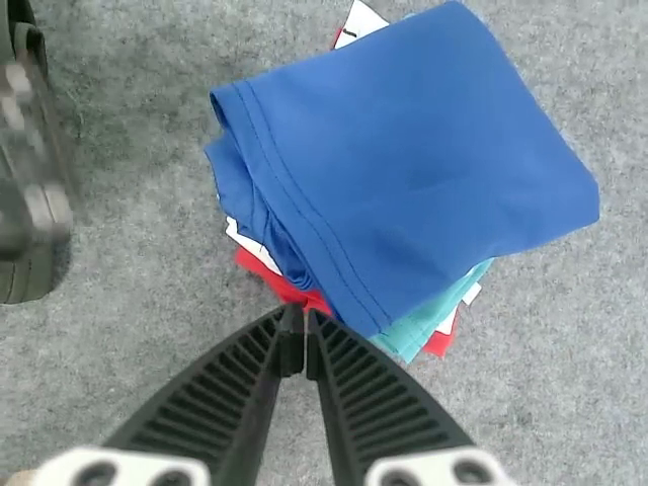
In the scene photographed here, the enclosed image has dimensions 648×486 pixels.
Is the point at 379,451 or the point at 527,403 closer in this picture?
the point at 379,451

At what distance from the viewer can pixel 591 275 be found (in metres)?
0.354

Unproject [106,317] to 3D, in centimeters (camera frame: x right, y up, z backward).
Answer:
(-13.0, -4.2, -26.3)

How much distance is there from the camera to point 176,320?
27.3 cm

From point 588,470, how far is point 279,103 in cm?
35.4

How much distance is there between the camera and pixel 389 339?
23.6 centimetres

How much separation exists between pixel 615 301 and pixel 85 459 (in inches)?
15.31

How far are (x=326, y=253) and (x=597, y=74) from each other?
0.952 feet

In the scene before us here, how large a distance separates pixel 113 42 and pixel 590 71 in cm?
33.8

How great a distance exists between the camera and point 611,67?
1.178 ft

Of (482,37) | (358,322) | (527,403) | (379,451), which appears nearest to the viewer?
(379,451)

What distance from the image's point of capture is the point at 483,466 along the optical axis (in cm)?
7.4

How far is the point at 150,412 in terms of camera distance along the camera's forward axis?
86 mm

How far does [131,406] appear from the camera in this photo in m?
0.266

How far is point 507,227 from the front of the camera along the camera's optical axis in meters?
0.227

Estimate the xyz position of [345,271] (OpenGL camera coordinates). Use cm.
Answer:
(0.5, -1.3, -20.6)

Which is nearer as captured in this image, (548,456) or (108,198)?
(108,198)

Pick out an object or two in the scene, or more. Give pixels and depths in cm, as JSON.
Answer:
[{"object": "blue shirt", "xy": [405, 171], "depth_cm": 23.0}]
